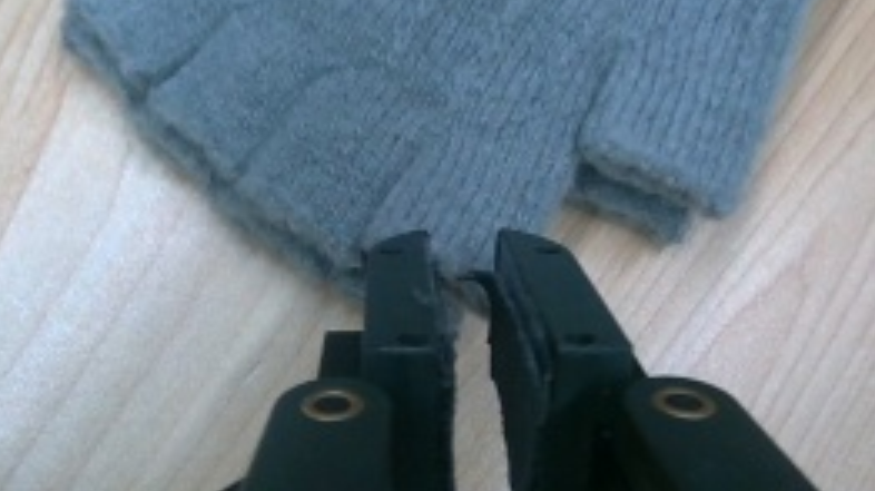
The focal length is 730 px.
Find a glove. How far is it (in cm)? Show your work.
Position in the image: (402, 65)
Edges: (128, 93), (773, 93)
Size in pixels = 773 - 128 = 645 px
Real size: about 11.4 cm
Distance from the camera = focal length * real size / size in pixels = 730 * 11.4 / 645 = 12.9 cm
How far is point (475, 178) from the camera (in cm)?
11.4
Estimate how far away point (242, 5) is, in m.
0.131
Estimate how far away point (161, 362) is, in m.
0.127
